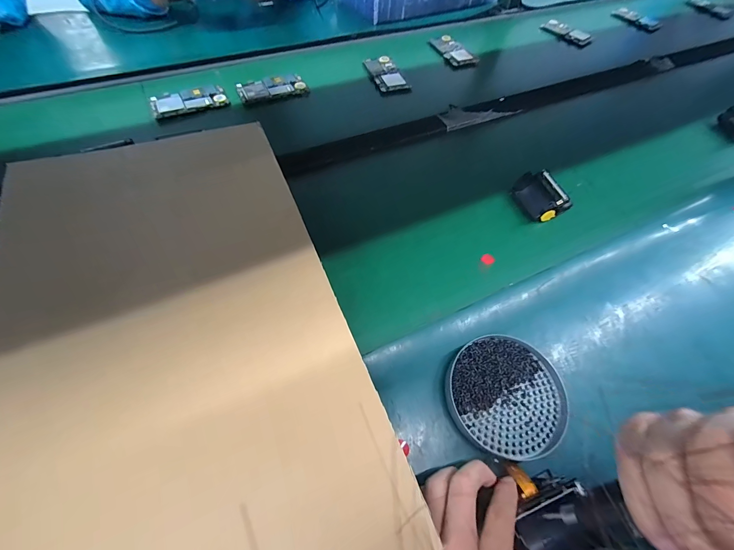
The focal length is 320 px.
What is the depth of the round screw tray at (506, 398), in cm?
31.6
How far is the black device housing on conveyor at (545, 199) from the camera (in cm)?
46.3
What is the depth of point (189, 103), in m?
0.549
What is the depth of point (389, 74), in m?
0.634
